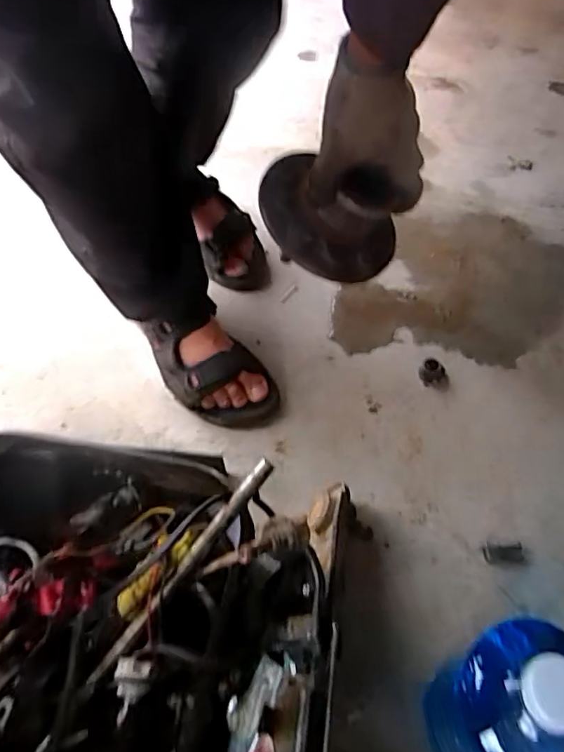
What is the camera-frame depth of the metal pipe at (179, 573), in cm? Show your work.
Opposite edges: (270, 461), (90, 691)
True size parallel to the image plane ≈ 25.3 cm
Size in pixels = √((270 - 90)² + (691 - 461)²) = 292 px
Focal length ≈ 540 px
Distance = focal length · true size / size in pixels = 540 · 25.3 / 292 = 46.8 cm
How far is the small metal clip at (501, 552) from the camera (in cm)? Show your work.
Opposite edges: (482, 555), (525, 553)
True size parallel to the image plane ≈ 5.0 cm
Size in pixels = √((525 - 482)² + (555 - 553)²) = 43 px
Distance = focal length · true size / size in pixels = 540 · 5.0 / 43 = 62.8 cm
